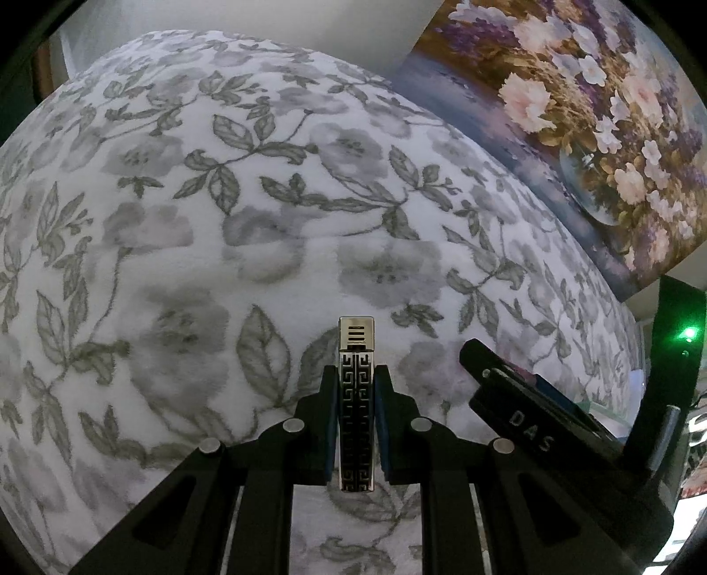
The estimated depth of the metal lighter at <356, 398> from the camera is 0.110 m.
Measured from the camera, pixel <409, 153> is 0.222 m away.
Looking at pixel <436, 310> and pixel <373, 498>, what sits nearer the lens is pixel <373, 498>.
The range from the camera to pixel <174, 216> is 0.133 m.
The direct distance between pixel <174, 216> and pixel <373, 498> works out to 0.203 m.
